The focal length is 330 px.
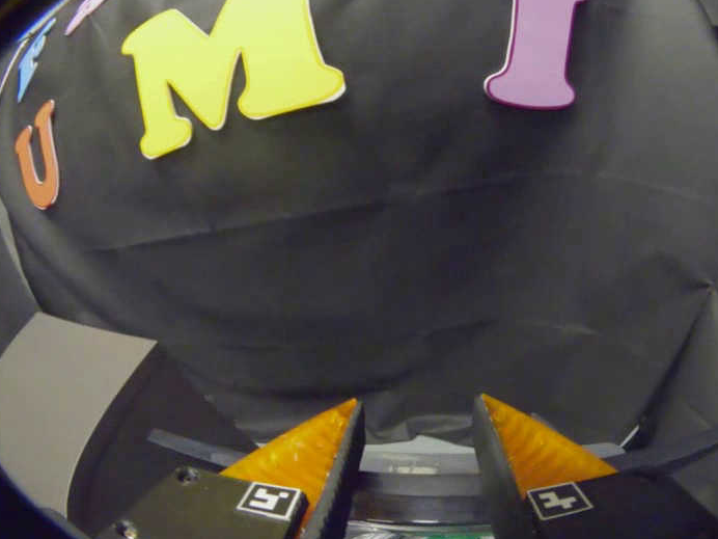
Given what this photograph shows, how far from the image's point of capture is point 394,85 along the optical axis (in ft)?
1.145

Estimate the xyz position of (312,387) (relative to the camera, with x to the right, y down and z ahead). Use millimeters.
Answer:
(-119, 314, 738)

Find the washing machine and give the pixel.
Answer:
[416, 492]

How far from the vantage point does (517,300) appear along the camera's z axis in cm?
53.0

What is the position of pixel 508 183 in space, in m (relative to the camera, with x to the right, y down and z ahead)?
(0.204, -0.141, 0.419)

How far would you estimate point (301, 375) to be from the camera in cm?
71.7

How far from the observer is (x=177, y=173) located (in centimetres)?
45.9

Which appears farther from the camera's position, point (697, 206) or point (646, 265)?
point (646, 265)

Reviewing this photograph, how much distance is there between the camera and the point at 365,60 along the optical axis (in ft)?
1.079

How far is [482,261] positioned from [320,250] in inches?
10.11

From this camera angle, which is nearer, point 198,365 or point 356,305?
point 356,305

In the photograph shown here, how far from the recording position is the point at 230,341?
2.250 feet

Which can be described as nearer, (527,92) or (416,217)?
(527,92)

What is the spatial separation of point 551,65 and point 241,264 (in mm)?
586

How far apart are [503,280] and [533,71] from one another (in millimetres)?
379

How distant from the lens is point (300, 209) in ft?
1.580

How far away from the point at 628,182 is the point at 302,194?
1.554ft

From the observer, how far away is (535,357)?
1.893ft
